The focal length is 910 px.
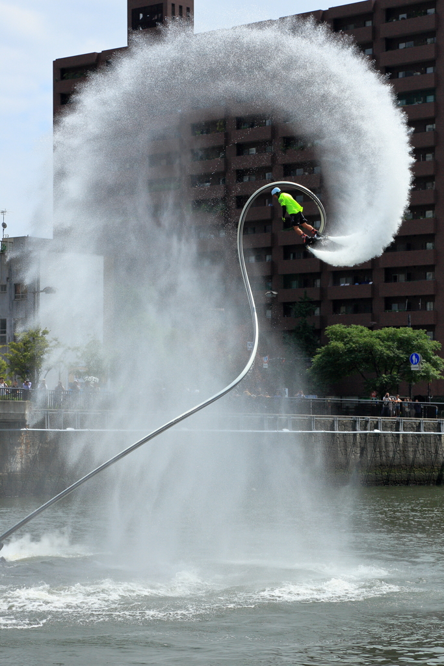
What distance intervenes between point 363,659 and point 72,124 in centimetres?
2179

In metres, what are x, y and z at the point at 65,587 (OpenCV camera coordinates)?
(-4.22, 6.85, 24.45)

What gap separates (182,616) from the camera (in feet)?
72.3

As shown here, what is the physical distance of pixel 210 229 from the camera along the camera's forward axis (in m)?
55.4

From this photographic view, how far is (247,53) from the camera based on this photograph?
3419 centimetres

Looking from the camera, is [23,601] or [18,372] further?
[18,372]

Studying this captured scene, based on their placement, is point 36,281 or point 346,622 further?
point 36,281

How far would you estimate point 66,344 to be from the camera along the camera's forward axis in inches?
2327

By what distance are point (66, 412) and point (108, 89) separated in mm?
20491

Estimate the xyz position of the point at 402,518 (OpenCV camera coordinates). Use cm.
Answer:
(844, 869, 4256)

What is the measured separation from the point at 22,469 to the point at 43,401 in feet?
12.5

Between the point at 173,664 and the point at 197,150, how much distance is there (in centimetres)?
2532

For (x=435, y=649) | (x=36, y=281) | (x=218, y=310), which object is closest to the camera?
(x=435, y=649)

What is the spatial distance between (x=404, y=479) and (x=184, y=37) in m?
35.9

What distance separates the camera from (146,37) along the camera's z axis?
34.5 meters

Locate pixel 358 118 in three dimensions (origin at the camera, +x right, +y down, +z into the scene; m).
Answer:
(4.47, -7.01, 29.73)

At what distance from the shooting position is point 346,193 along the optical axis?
93.6 ft

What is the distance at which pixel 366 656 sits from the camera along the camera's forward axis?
66.1 ft

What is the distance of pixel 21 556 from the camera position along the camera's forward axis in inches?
1166

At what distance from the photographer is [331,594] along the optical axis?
80.8 ft

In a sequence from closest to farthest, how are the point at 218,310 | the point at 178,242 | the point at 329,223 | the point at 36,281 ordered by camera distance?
the point at 329,223 → the point at 36,281 → the point at 178,242 → the point at 218,310

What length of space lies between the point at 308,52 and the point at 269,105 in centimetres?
759

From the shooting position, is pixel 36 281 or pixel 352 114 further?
pixel 36 281
